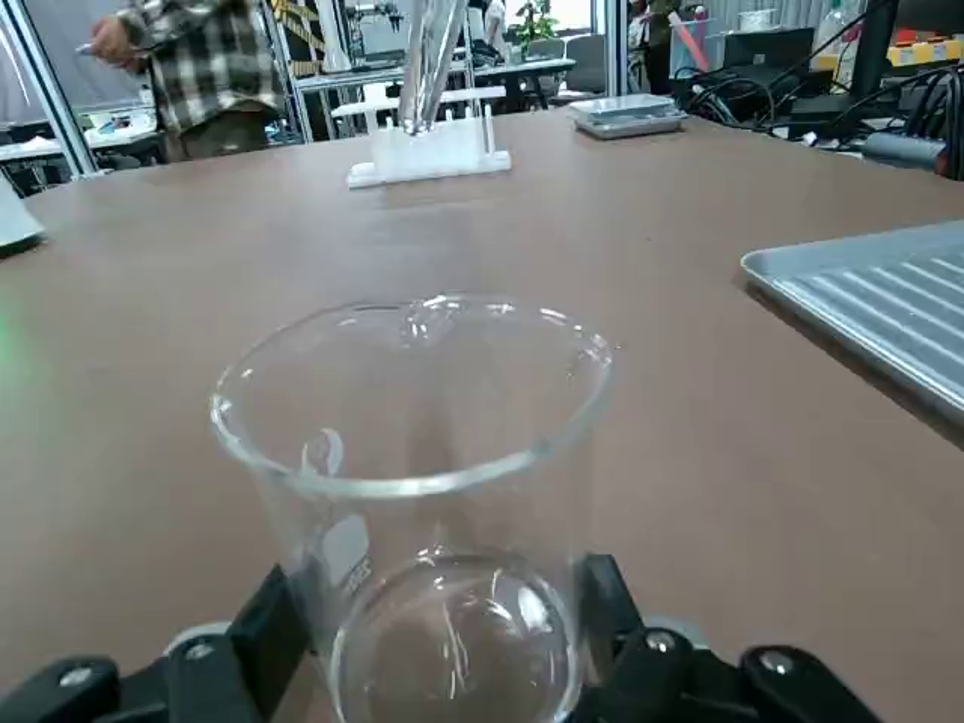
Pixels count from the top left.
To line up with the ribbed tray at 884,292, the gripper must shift right.
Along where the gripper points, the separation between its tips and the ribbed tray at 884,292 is 19.1 centimeters.
